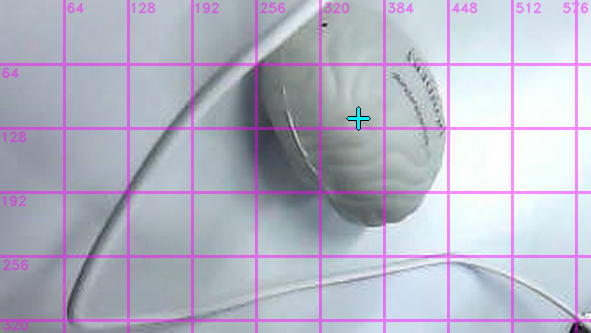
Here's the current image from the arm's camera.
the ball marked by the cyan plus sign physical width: 6.6 centimetres.
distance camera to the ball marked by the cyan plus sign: 24.1 centimetres.
